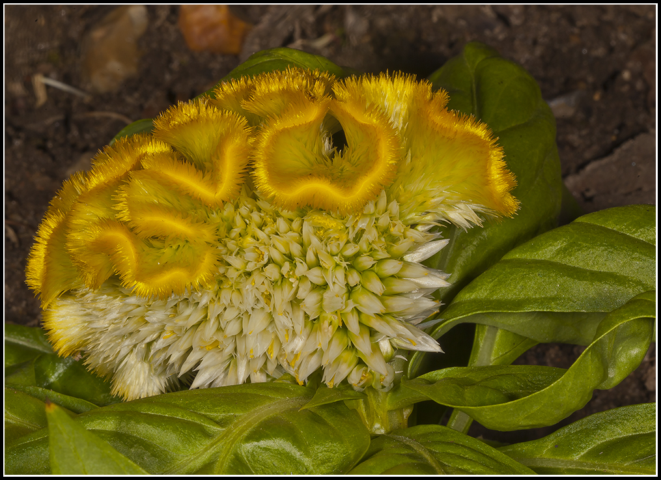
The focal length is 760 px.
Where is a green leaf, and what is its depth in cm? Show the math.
Pixel: (523, 157)
Edges: (412, 376), (510, 61)
Apparent span = √((510 − 412)² + (376 − 61)²) = 330 px
Real span ≈ 6.1 cm
Depth = focal length × real span ÷ apparent span = 760 × 6.1 ÷ 330 = 14.0 cm
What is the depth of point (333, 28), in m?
0.196
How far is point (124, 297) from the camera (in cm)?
11.3
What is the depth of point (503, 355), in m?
0.134
